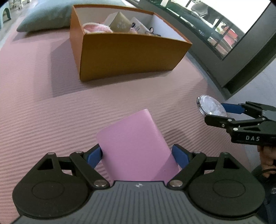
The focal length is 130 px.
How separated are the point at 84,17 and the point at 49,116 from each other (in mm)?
300

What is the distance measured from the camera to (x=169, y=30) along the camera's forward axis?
335 millimetres

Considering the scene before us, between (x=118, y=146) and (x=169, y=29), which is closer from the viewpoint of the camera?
(x=118, y=146)

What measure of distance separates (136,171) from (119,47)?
0.683 ft

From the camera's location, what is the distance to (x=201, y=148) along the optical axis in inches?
10.82

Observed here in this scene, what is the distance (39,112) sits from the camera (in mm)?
183

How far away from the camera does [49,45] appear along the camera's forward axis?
0.847 ft

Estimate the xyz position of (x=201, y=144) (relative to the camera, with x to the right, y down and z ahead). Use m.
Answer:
(0.151, 0.073, 0.281)

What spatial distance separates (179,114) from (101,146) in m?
0.222

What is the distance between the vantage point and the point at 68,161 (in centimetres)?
8.2

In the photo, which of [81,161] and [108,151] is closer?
[81,161]

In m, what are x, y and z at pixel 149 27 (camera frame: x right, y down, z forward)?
(0.035, -0.319, 0.384)

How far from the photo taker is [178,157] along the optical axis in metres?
0.114

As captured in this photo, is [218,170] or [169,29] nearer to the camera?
[218,170]

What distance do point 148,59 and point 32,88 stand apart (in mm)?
274

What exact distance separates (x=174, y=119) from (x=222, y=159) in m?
0.215

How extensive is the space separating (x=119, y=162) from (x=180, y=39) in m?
0.367

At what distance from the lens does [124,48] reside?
219 mm

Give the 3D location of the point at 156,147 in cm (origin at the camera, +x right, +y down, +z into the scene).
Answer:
(1.6, 3.2, 12.0)

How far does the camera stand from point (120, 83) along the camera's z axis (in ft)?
0.913

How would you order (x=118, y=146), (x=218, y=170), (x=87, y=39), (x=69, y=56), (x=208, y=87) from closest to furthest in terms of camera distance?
(x=218, y=170)
(x=118, y=146)
(x=87, y=39)
(x=69, y=56)
(x=208, y=87)

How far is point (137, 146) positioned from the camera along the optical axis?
120 mm

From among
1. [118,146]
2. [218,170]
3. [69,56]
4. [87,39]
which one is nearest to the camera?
[218,170]
